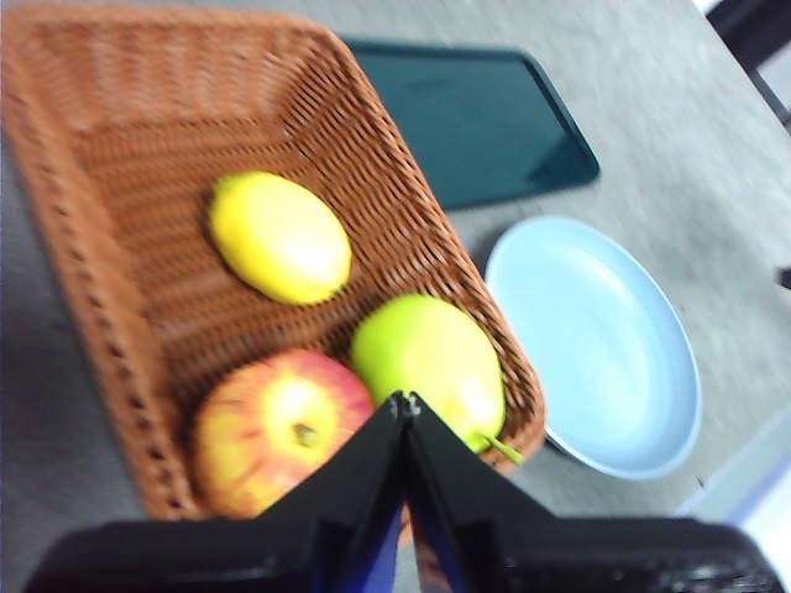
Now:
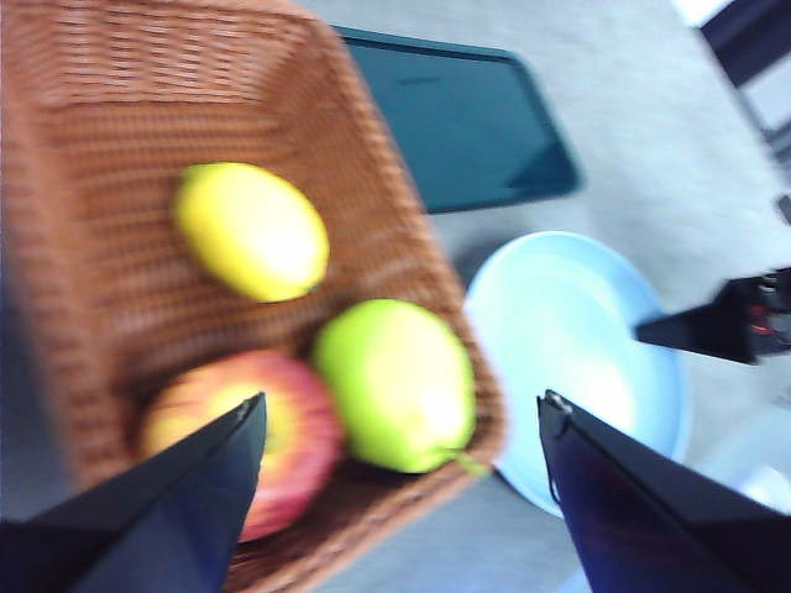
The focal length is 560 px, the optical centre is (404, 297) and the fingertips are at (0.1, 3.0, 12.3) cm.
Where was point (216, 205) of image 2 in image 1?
[247, 215]
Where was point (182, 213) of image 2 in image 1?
[215, 224]
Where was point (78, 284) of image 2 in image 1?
[119, 296]
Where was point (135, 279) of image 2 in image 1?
[174, 289]
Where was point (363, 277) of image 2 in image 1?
[390, 275]
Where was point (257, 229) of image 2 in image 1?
[286, 235]
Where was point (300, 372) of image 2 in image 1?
[339, 368]
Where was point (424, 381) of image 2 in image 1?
[458, 372]
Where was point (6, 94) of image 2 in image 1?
[40, 123]
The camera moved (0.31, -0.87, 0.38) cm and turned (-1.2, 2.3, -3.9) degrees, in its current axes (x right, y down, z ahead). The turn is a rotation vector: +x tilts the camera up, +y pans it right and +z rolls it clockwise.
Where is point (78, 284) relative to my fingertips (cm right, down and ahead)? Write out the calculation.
Match in image 1: (119, 296)
Lens distortion: small
Corrected for the turn = (119, 296) rotated by (1.2, -2.3, 3.9) degrees = (91, 264)
Parallax in y = 264 - 284 = -20 px
Pixels from centre = 264 - 297 = -33 px
Depth = (focal length * move down - pixels from centre * move ahead) / parallax = (560 * (-0.87) - (-33) * 0.38) / (-20) = (-487.2 - (-12.54)) / (-20) = -474.66 / (-20) = 23.7 cm
Right of the camera = (x - centre x) * depth / focal length = (78 - 404) * 23.7 / 560 = -13.8 cm
Down from the camera = (y - centre y) * depth / focal length = (284 - 297) * 23.7 / 560 = -0.6 cm
Offset = (right, down, depth) - fingertips = (-13.8, -0.6, 23.7) - (0.1, 3.0, 12.3) = (-13.9, -3.6, 11.4) cm
Is that point where the fingertips would close? no
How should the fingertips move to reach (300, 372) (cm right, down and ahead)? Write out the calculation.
Match in image 1: (339, 368)
Lens distortion: small
Corrected for the turn = (339, 368) rotated by (1.2, -2.3, 3.9) degrees = (312, 351)
Parallax in y = 351 - 372 = -21 px
Pixels from centre = 351 - 297 = 54 px
Depth = (focal length * move down - pixels from centre * move ahead) / parallax = (560 * (-0.87) - 54 * 0.38) / (-21) = (-487.2 - 20.52) / (-21) = -507.72 / (-21) = 24.2 cm
Right of the camera = (x - centre x) * depth / focal length = (300 - 404) * 24.2 / 560 = -4.5 cm
Down from the camera = (y - centre y) * depth / focal length = (372 - 297) * 24.2 / 560 = 3.2 cm
Offset = (right, down, depth) - fingertips = (-4.5, 3.2, 24.2) - (0.1, 3.0, 12.3) = (-4.6, 0.2, 11.9) cm
Is that point where the fingertips would close? no
